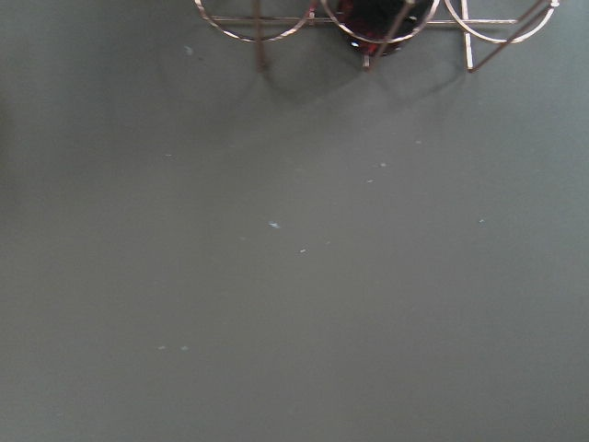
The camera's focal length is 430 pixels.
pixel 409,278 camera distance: 35.4 centimeters
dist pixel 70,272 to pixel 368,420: 26.0 centimeters
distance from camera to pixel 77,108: 33.5 centimeters
